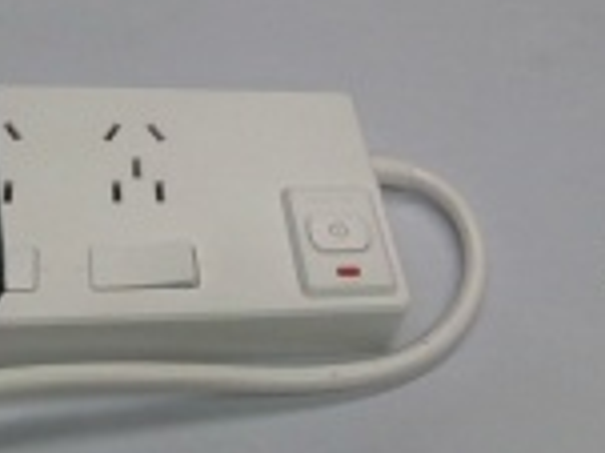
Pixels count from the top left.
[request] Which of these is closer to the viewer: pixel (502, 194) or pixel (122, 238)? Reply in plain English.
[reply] Closer: pixel (122, 238)
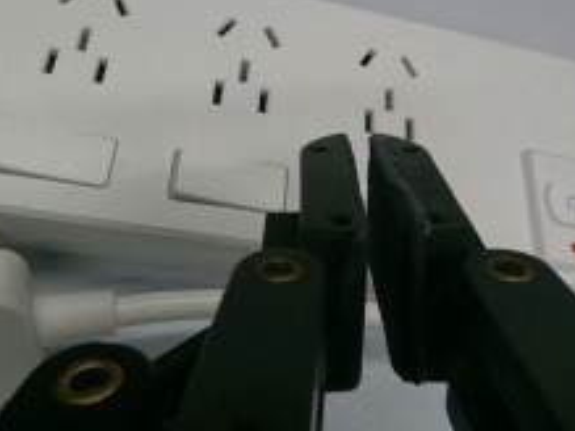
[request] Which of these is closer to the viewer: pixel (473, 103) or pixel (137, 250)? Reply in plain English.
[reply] Closer: pixel (137, 250)
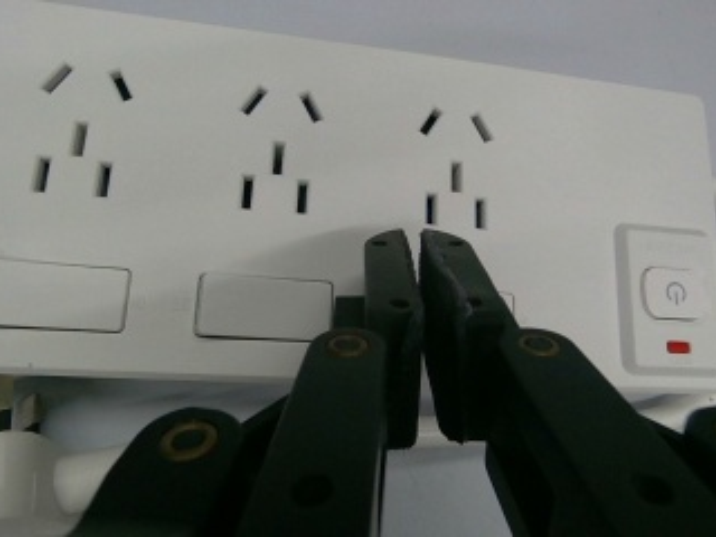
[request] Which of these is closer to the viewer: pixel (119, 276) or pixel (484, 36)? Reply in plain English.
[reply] Closer: pixel (119, 276)
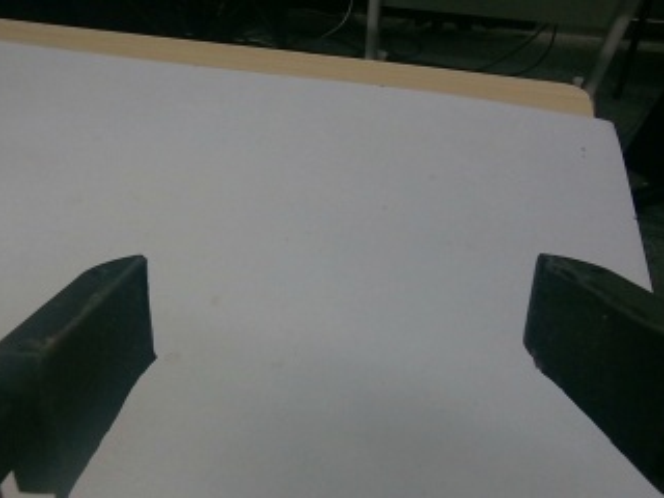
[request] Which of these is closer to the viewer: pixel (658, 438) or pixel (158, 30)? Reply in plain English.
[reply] Closer: pixel (658, 438)
